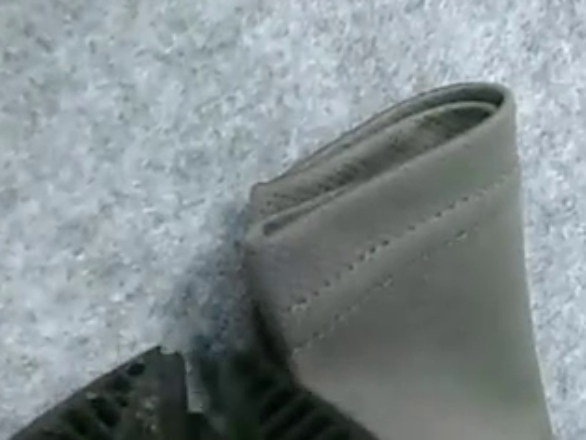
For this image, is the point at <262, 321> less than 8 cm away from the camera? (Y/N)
N.
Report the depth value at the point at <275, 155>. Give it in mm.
145 mm.
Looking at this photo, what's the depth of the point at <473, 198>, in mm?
137 mm.
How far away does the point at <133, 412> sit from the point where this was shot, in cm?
11 cm.
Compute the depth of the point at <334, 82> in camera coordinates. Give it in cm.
15 cm.
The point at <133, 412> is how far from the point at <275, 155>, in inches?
2 in.
